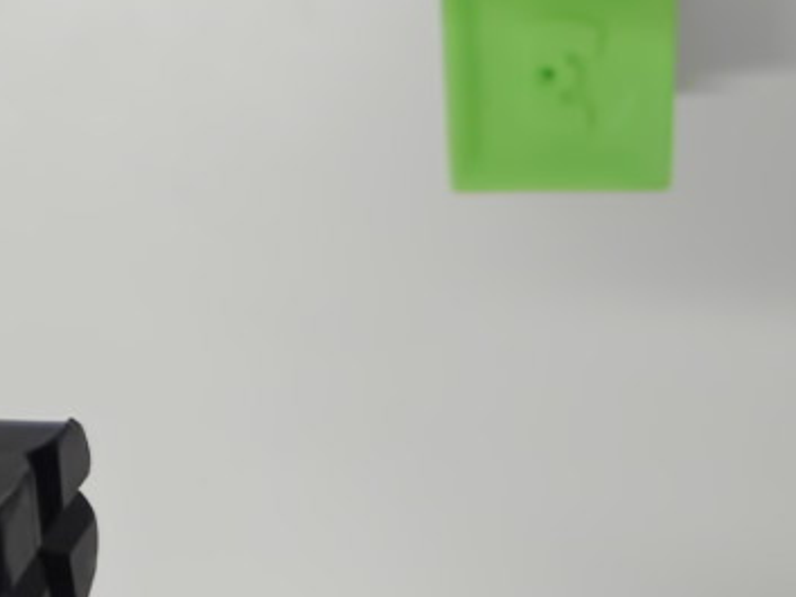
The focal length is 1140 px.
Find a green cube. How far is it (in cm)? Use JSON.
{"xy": [558, 28], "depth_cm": 26.7}
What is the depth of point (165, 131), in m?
0.384
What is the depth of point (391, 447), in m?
0.417
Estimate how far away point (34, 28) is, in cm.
37.4
